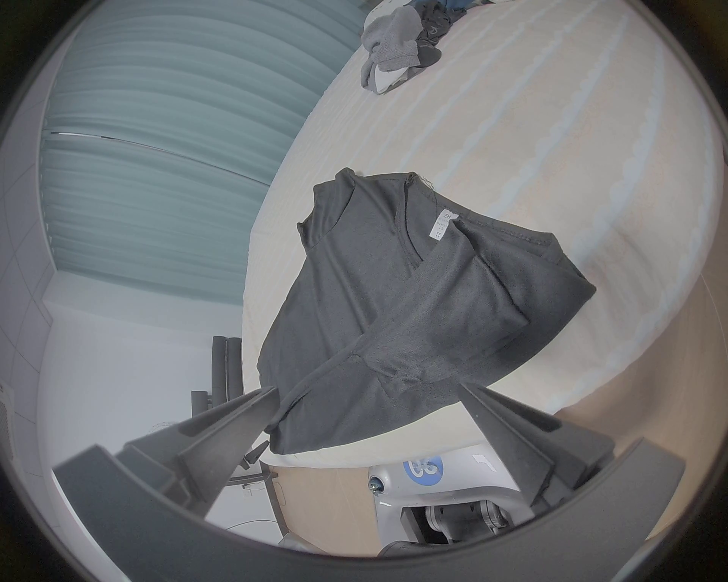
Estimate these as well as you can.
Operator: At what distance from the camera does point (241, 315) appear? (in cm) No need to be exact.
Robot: 230 cm
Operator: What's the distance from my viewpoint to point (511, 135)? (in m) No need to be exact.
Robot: 0.13 m
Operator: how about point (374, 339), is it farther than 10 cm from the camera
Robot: Yes
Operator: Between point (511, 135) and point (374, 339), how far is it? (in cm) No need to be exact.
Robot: 25 cm
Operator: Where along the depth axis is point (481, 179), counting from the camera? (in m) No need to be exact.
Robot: 0.16 m
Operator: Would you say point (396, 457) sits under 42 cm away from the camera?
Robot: Yes
